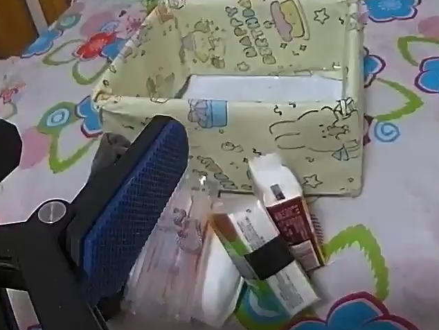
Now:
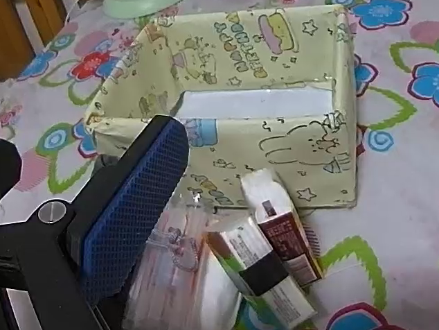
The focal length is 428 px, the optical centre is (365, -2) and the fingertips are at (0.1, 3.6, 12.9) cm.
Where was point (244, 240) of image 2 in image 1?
[251, 223]
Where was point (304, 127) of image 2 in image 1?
[315, 112]
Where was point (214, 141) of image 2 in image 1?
[224, 122]
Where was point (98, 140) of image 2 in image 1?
[105, 118]
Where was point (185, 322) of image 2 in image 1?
[186, 304]
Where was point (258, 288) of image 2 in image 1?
[263, 271]
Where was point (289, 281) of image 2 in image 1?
[294, 266]
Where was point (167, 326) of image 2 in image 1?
[167, 308]
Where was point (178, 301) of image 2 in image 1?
[180, 283]
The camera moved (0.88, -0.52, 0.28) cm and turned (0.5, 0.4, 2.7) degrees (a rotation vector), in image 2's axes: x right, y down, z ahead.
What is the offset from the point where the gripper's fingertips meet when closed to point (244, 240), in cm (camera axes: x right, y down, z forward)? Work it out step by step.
In image 1: (251, 223)
Lens distortion: too large to triangulate
Depth ≈ 19.7 cm
Right of the camera ≈ -6.5 cm
Down from the camera ≈ 13.0 cm
Offset = (right, down, depth) - fingertips = (-6.5, 13.0, 19.7) - (0.1, 3.6, 12.9) = (-6.6, 9.4, 6.8) cm
If I closed now, would that point be between the fingertips? no
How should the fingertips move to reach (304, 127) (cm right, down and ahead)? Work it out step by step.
In image 1: (315, 112)
Lens distortion: too large to triangulate
Depth ≈ 25.4 cm
Right of the camera ≈ -3.8 cm
Down from the camera ≈ 8.0 cm
Offset = (right, down, depth) - fingertips = (-3.8, 8.0, 25.4) - (0.1, 3.6, 12.9) = (-3.9, 4.4, 12.5) cm
If I closed now, would that point be between the fingertips? no
